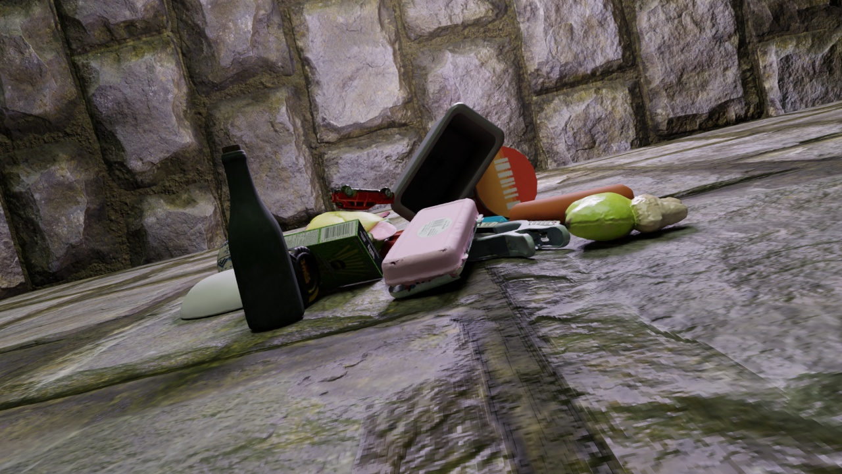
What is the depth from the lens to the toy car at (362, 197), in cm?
87.4
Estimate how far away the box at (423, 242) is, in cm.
63.1
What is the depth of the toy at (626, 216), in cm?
59.9
